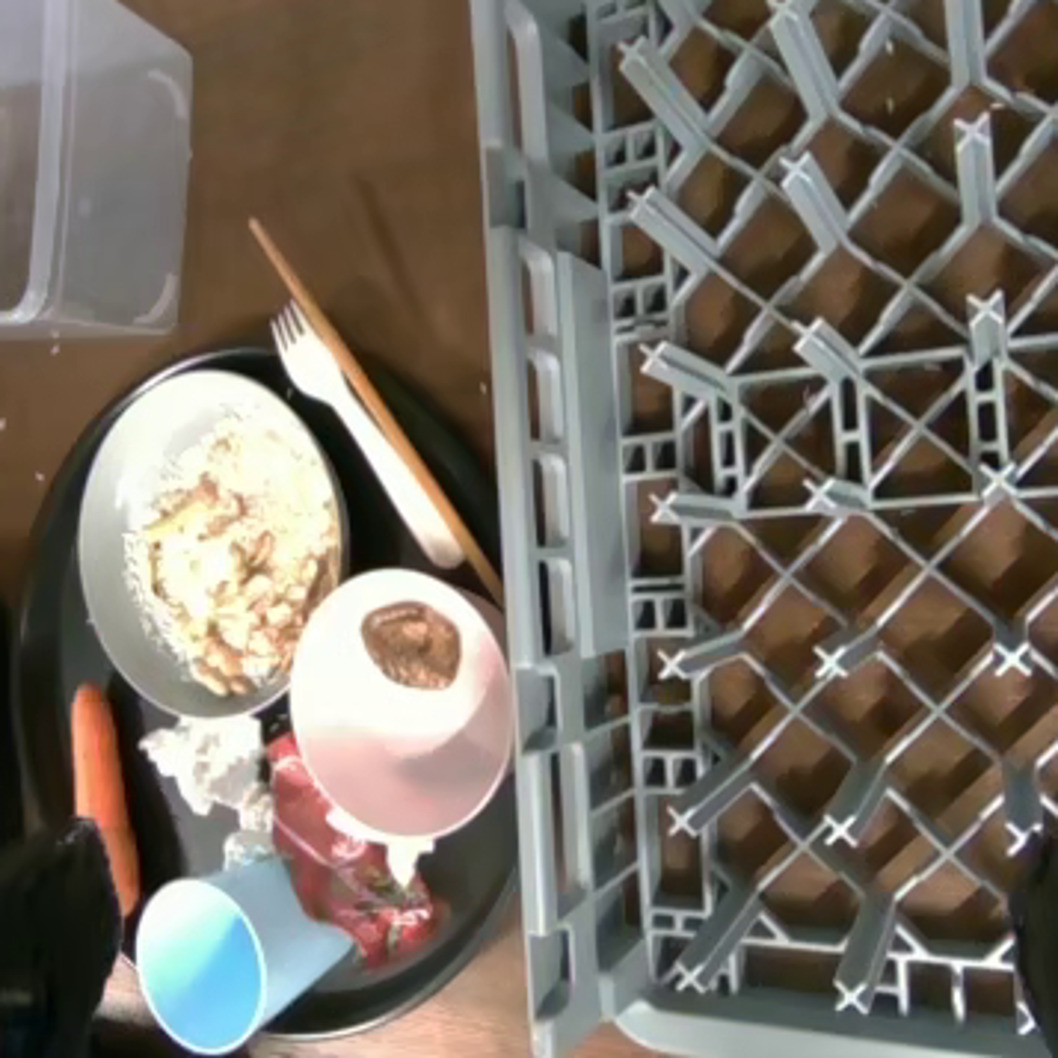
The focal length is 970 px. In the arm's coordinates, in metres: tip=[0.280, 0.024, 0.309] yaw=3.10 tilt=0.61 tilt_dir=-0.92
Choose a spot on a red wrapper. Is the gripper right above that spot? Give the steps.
Red wrapper: at (354, 896)
Spot straight below the gripper: (891, 636)
Gap right in the picture ≈ -0.246 m
Gap up in the picture ≈ -0.134 m
Picture right, in the arm's axes = (cos(yaw), sin(yaw)) = (cos(3.10), sin(3.10)) = (-0.999, 0.042)
Picture up, in the arm's axes = (-sin(yaw), cos(yaw)) = (-0.042, -0.999)
Move = gap right · picture right + gap up · picture up = -0.246 · (-0.999, 0.042) + (-0.134) · (-0.042, -0.999) = (0.251, 0.124) m
New position = tip + move = (0.280, 0.024) + (0.251, 0.124) = (0.531, 0.148) m
Distance to move = √(0.251² + 0.124²) = 0.280 m
Lined up (within 0.02 m)? 0.280 ≥ 0.02, so no
